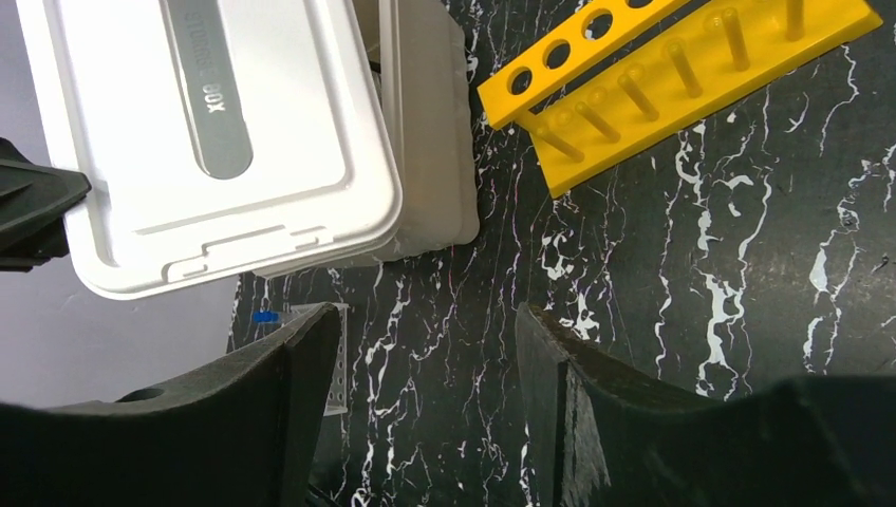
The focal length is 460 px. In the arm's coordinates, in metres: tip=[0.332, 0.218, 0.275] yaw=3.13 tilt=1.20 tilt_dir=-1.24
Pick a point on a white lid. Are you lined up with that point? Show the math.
White lid: pixel (244, 179)
Where the gripper would land if lowered straight down: (659, 332)
Offset right in the picture ≈ -0.177 m
Offset up in the picture ≈ 0.096 m
Picture right, in the arm's axes = (cos(yaw), sin(yaw)) = (cos(3.13), sin(3.13)) = (-1.000, 0.012)
Picture up, in the arm's axes = (-sin(yaw), cos(yaw)) = (-0.012, -1.000)
Move = offset right · picture right + offset up · picture up = -0.177 · (-1.000, 0.012) + 0.096 · (-0.012, -1.000) = (0.176, -0.098) m
New position = tip + move = (0.332, 0.218) + (0.176, -0.098) = (0.508, 0.120) m
Distance to move = √(0.176² + (-0.098)²) = 0.201 m
Lined up (within 0.02 m)? 0.201 ≥ 0.02, so no
